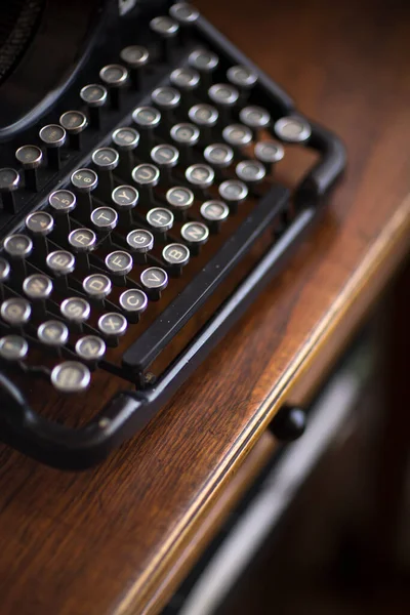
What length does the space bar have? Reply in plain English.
I'd guess 13.2cm.
